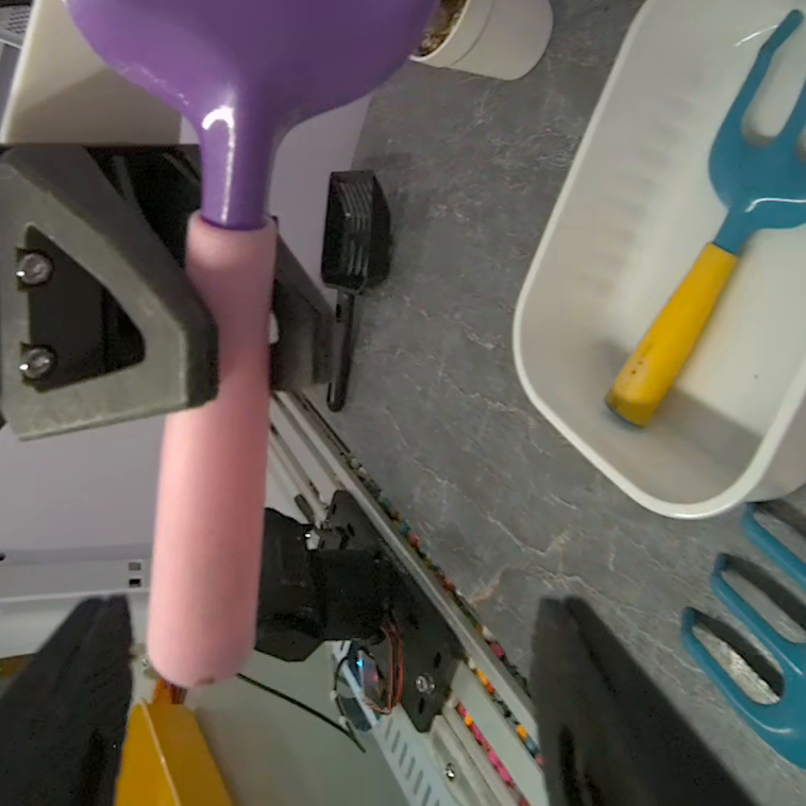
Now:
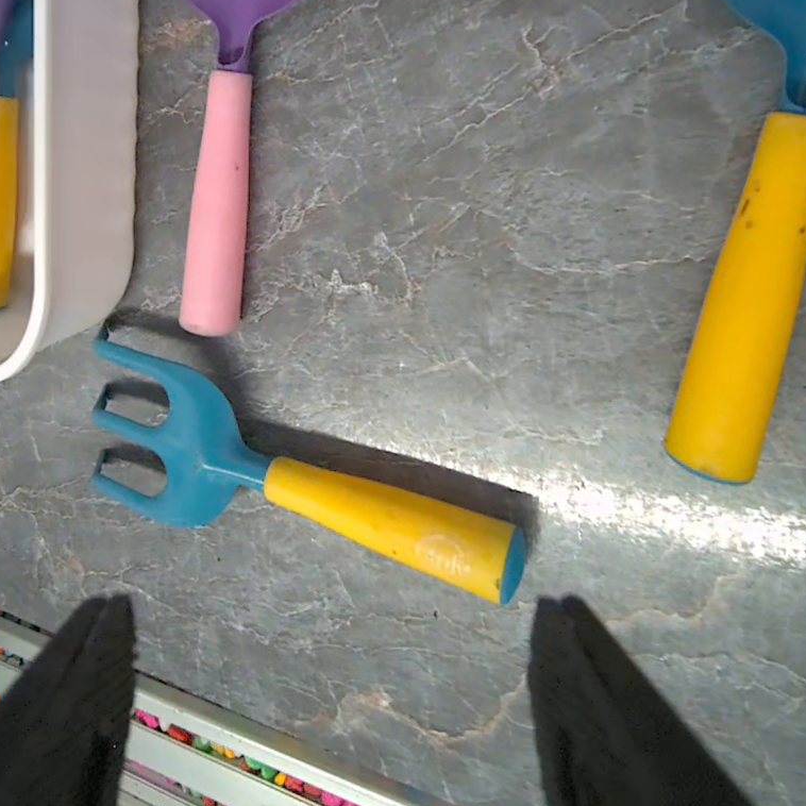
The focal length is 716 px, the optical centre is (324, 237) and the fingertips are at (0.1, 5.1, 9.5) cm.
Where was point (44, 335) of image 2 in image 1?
[734, 506]
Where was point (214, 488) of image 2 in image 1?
out of view
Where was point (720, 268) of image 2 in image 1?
out of view
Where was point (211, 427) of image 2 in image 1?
out of view
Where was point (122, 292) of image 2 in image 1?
[794, 489]
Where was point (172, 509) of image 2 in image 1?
[770, 727]
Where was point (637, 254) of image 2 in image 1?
out of view
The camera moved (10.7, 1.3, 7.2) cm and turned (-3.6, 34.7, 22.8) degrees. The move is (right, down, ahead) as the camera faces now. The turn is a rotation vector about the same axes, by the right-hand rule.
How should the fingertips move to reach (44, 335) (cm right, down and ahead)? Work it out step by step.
Match in image 1: (734, 506)
Lens distortion: small
With the camera's turn undone = (734, 506) rotated by (3.6, -34.7, -22.8) degrees = (320, 348)
Parallax in x = 320 - 44 = 276 px
Pixels from centre = 320 - 324 = -4 px
Depth = (focal length * move right - pixels from centre * move ahead) / parallax = (716 * 10.7 - (-4) * 7.2) / 276 = (7661.2 - (-28.8)) / 276 = 7690 / 276 = 27.9 cm
Right of the camera: about -10.9 cm
Down from the camera: about 3.6 cm
Offset = (right, down, depth) - fingertips = (-10.9, 3.6, 27.9) - (0.1, 5.1, 9.5) = (-11.0, -1.5, 18.4) cm
Between the fingers? no
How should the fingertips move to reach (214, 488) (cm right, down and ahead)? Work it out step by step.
Match in image 1: out of view, so can't triangulate
Depth: about 30.8 cm
Right of the camera: about -4.7 cm
Down from the camera: about 10.1 cm
Offset = (right, down, depth) - fingertips = (-4.7, 10.1, 30.8) - (0.1, 5.1, 9.5) = (-4.8, 5.0, 21.3) cm
Between the fingers? no
